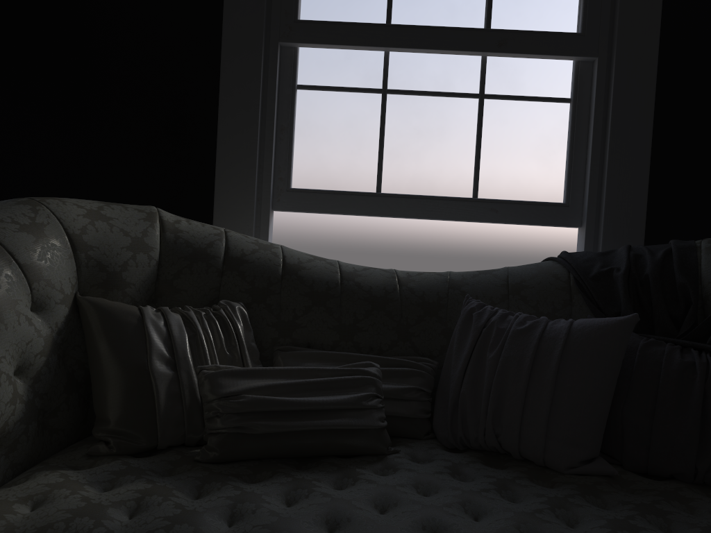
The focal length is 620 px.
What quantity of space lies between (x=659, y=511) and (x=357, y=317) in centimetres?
105

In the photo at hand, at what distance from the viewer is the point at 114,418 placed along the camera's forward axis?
5.30ft

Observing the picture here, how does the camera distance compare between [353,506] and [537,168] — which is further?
[537,168]

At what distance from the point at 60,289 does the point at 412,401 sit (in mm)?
1069

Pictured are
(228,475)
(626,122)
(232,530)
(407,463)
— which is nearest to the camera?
(232,530)

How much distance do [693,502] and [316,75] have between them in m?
2.14

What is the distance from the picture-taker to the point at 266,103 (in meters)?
2.66

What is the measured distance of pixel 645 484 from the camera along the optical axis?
1.61 meters

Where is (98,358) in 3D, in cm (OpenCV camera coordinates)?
(-71, 22, 170)

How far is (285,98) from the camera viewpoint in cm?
271

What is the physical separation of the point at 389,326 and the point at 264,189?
3.13 ft

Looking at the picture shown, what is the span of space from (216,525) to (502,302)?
1.23 meters

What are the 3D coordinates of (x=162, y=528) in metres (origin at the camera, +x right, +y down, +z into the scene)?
(-0.38, 0.50, 1.23)

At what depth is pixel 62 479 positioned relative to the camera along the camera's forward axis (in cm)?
140

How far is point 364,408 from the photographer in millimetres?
1696

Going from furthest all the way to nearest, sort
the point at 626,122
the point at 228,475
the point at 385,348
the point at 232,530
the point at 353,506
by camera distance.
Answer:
the point at 626,122 > the point at 385,348 > the point at 228,475 > the point at 353,506 > the point at 232,530

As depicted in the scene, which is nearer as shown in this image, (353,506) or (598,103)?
(353,506)

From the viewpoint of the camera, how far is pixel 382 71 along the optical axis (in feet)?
8.93

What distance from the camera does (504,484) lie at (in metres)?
1.54

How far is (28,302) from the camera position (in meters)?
1.62

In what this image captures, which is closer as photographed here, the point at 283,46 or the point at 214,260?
the point at 214,260

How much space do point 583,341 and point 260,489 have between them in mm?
968

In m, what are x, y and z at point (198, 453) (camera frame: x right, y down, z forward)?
(-0.40, 0.45, 1.58)
